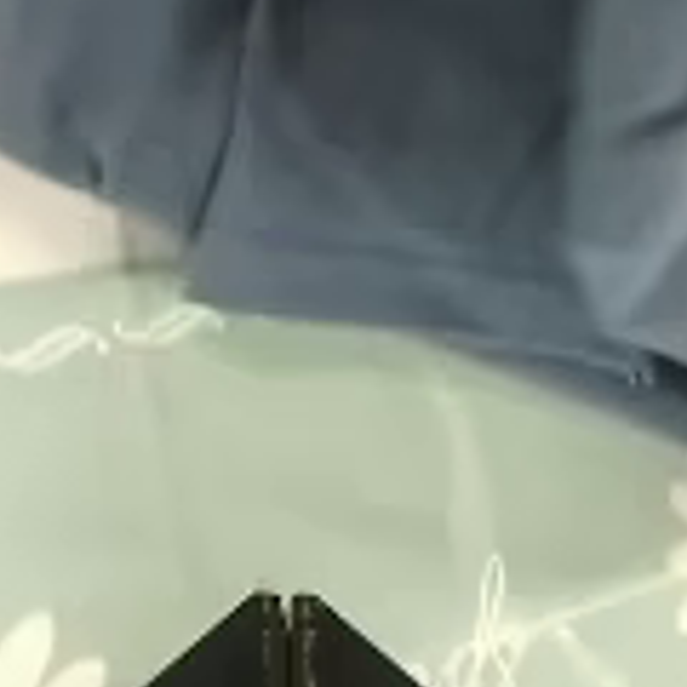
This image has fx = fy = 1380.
Q: What depth would a depth sensor at the camera report for pixel (140, 83)?
[A] 138.2 cm [B] 19.1 cm [C] 71.4 cm [D] 36.9 cm
A: [D]
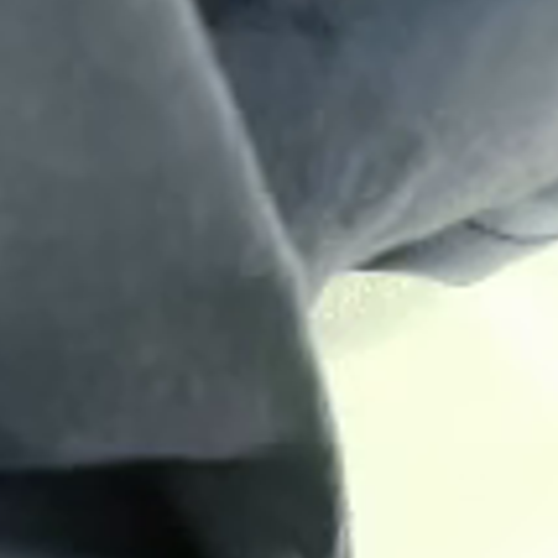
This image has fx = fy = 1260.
Q: What depth would a depth sensor at the camera report for pixel (513, 310)?
[A] 28.0 cm [B] 12.9 cm [C] 5.9 cm
A: [A]
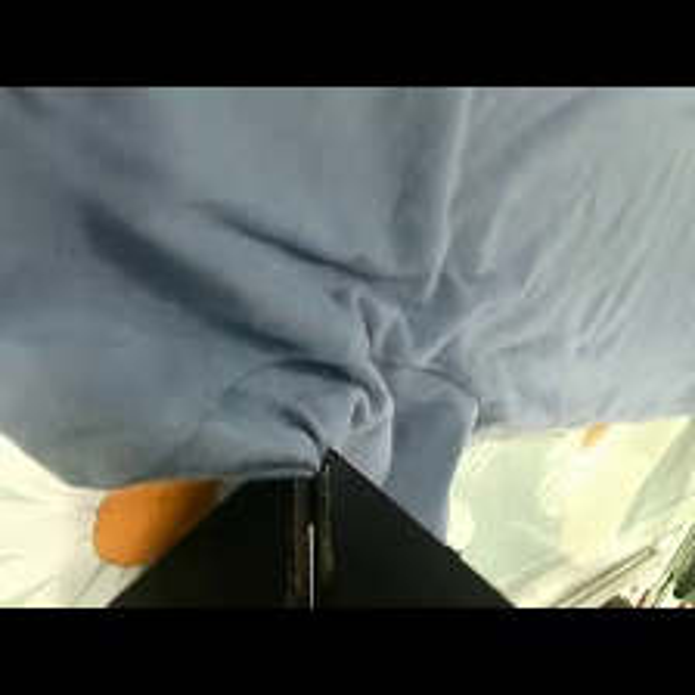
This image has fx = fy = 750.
Q: What depth would a depth sensor at the camera report for pixel (110, 501)?
[A] 10.0 cm [B] 18.2 cm
A: [B]
